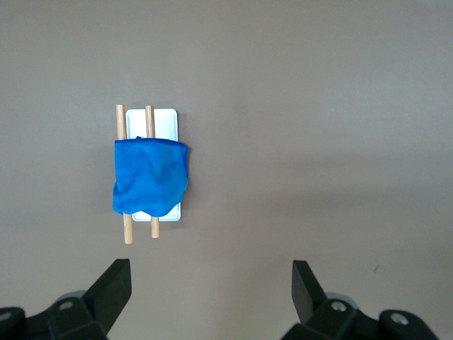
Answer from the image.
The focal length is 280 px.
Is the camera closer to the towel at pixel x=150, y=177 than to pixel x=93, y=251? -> yep
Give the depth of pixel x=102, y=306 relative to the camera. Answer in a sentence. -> The distance between the lens and pixel x=102, y=306 is 12.1 cm.
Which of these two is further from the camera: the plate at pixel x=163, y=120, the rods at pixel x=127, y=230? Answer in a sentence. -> When the plate at pixel x=163, y=120 and the rods at pixel x=127, y=230 are compared by camera distance, the farther is the plate.
